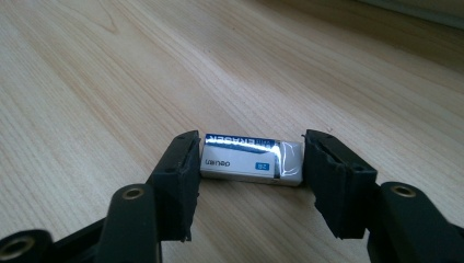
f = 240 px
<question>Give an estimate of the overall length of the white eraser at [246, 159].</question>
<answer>Approximately 0.04 metres.</answer>
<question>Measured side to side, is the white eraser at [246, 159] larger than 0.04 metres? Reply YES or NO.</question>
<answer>NO</answer>
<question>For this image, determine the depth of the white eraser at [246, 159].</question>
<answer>It's roughly 0.10 metres from the lens.</answer>
